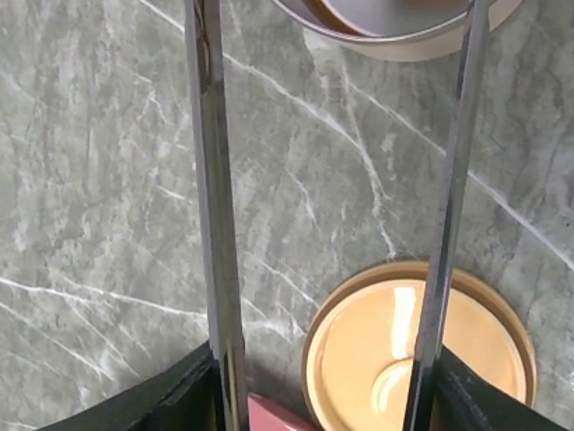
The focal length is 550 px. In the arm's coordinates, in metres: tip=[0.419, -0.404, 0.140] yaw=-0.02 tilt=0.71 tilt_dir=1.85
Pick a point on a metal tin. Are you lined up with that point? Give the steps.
Metal tin: at (388, 16)
Spot straight below the gripper: (398, 270)
Error right in the image ≈ -0.006 m
Error up in the image ≈ 0.110 m
Image right, in the arm's axes = (cos(yaw), sin(yaw)) = (cos(-0.02), sin(-0.02)) = (1.000, -0.020)
Image up, in the arm's axes = (-sin(yaw), cos(yaw)) = (0.020, 1.000)
Move = error right · image right + error up · image up = -0.006 · (1.000, -0.020) + 0.110 · (0.020, 1.000) = (-0.004, 0.110) m
Target = tip + move = (0.419, -0.404) + (-0.004, 0.110) = (0.415, -0.294) m
Length of the move = √((-0.004)² + 0.110²) = 0.110 m
Lined up (within 0.02 m)? 0.110 ≥ 0.02, so no
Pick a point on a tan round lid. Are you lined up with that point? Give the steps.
Tan round lid: at (360, 344)
Spot straight below the gripper: (398, 270)
Error right in the image ≈ -0.018 m
Error up in the image ≈ -0.038 m
Image right, in the arm's axes = (cos(yaw), sin(yaw)) = (cos(-0.02), sin(-0.02)) = (1.000, -0.020)
Image up, in the arm's axes = (-sin(yaw), cos(yaw)) = (0.020, 1.000)
Move = error right · image right + error up · image up = -0.018 · (1.000, -0.020) + (-0.038) · (0.020, 1.000) = (-0.019, -0.038) m
Target = tip + move = (0.419, -0.404) + (-0.019, -0.038) = (0.400, -0.442) m
Length of the move = √((-0.019)² + (-0.038)²) = 0.042 m
Lined up (within 0.02 m)? 0.042 ≥ 0.02, so no
